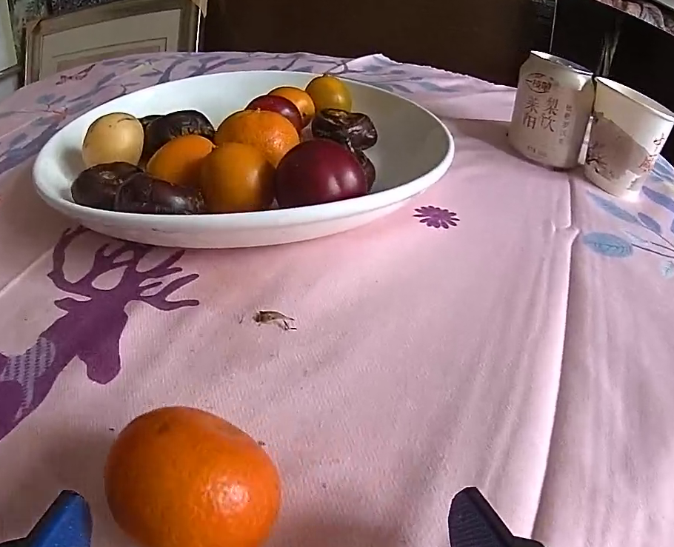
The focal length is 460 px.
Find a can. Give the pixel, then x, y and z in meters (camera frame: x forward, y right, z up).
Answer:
[551,109], at (0.319, 0.171, 0.136)

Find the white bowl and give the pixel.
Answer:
(417, 174)

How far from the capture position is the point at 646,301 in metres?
0.211

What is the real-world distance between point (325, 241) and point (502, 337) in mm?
96

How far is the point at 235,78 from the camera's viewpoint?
1.199 ft

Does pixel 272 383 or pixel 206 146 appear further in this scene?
pixel 206 146

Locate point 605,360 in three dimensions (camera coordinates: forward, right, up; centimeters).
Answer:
(17.7, 12.2, -3.2)

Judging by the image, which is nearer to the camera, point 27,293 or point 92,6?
point 27,293

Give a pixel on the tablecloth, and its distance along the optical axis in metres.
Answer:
(417, 380), 0.163 metres

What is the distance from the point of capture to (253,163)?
20.5 cm

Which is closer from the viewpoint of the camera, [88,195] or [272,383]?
[272,383]

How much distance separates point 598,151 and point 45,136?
1.579 feet

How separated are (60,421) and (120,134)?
6.83 inches

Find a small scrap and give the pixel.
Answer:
(275, 320)

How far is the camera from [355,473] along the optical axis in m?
0.132

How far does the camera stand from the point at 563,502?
0.125m

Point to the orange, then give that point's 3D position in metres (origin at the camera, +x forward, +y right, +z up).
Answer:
[192, 486], at (0.090, -0.032, -0.047)

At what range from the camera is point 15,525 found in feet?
0.333

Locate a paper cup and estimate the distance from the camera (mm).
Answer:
(627, 140), 291 mm

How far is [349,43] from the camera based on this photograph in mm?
1064

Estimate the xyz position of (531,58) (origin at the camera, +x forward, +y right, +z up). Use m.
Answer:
(0.323, 0.162, 0.182)

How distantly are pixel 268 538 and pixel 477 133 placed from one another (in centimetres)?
36.5

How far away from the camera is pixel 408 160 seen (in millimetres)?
283
